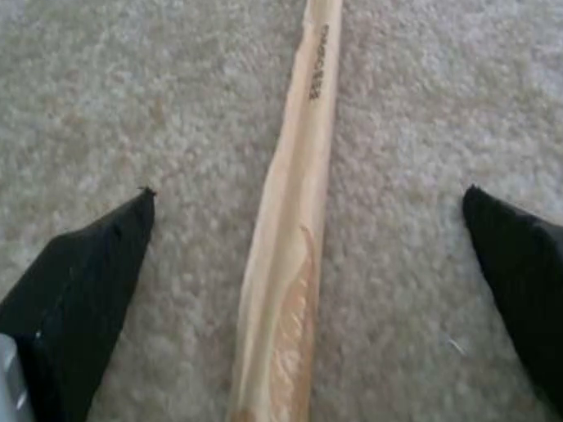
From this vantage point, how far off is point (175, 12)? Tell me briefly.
I'd say 20.4 centimetres.
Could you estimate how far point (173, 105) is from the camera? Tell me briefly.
The camera is 16.3 centimetres from point (173, 105).
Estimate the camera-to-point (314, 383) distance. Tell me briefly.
The camera is 9.9 centimetres from point (314, 383).
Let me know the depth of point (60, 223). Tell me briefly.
13.3 centimetres.
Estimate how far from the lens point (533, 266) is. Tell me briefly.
9.5 centimetres, roughly.
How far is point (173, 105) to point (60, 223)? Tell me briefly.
Close to 5.5 centimetres.
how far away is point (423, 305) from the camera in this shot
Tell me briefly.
It's 11.0 centimetres away.
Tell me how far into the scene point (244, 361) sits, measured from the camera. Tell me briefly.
Around 9.3 centimetres.
